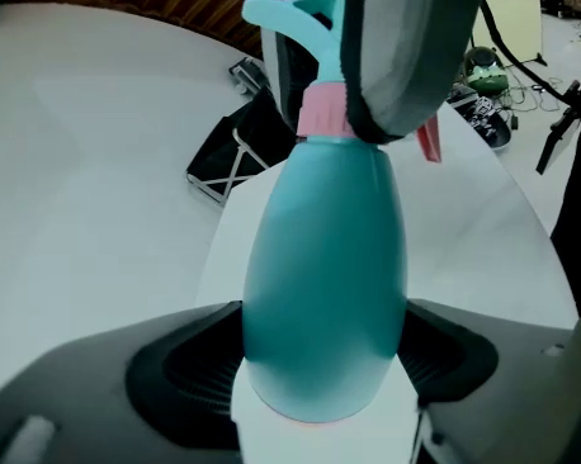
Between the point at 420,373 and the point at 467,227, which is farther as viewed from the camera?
the point at 467,227

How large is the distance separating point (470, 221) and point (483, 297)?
0.088 metres

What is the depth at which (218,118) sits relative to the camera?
4.949 feet

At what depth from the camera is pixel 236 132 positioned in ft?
2.864

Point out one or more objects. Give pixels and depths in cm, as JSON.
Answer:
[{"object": "teal spray bottle", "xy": [326, 257], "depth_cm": 5.5}]

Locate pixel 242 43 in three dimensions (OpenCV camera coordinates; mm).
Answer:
(-748, -2483, 1853)

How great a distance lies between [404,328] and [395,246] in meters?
0.039

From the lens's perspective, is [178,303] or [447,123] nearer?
[447,123]

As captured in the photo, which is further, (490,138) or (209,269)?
(490,138)

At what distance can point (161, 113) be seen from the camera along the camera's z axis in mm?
1064

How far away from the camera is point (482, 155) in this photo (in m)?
0.168

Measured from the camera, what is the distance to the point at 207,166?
1088mm

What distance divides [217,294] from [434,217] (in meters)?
0.427

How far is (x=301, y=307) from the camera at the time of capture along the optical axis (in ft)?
0.195

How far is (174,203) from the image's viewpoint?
1090 millimetres

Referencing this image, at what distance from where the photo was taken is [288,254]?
0.194ft

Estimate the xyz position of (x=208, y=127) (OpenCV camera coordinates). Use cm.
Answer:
(-69.9, -83.7, 140.1)

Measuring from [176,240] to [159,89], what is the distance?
1.098m
